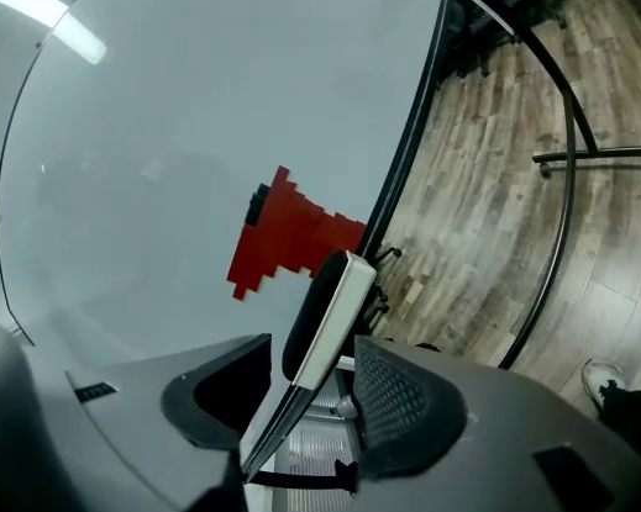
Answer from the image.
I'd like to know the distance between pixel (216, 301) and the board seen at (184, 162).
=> 13.1 centimetres
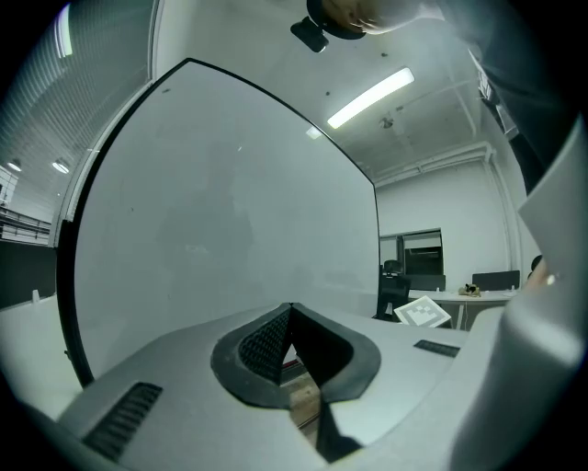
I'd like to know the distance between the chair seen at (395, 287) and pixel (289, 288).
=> 167.8 centimetres
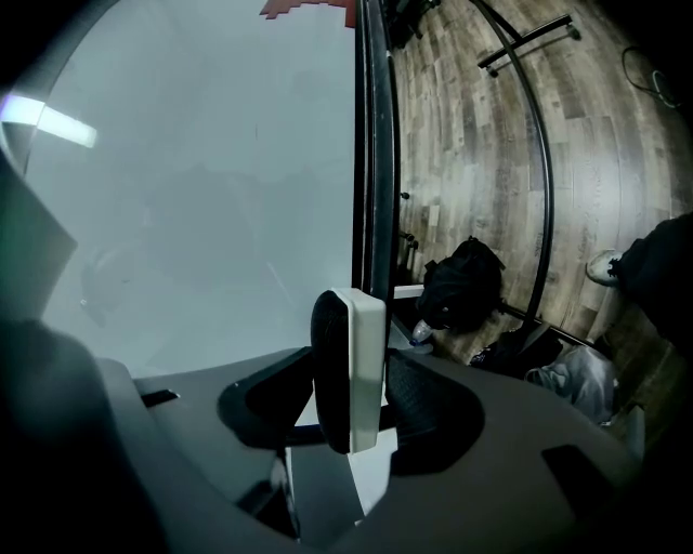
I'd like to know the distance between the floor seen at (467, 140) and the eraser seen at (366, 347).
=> 137.1 centimetres
